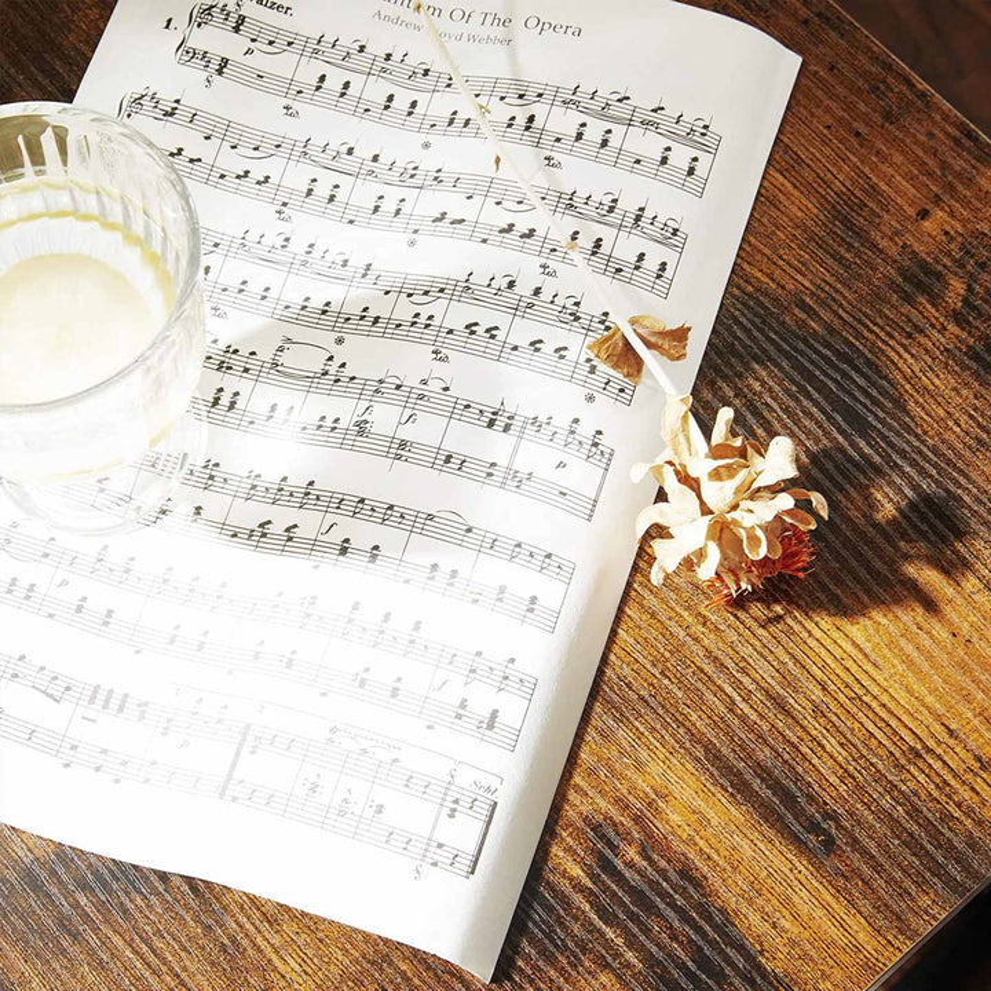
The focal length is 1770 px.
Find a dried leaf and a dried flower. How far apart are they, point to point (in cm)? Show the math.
Dried leaf: at (651, 340), depth ≈ 58.2 cm
Dried flower: at (727, 507), depth ≈ 53.7 cm
Offset in the image plane ≈ 5.8 cm
Depth offset = 58.2 − 53.7 = 4.5 cm
Straight-line distance = √(offset in the image plane² + depth offset²) = √(5.8² + 4.5²) = 7.3 cm
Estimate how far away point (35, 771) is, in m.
0.552
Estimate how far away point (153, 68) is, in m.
0.616
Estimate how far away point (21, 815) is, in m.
0.550
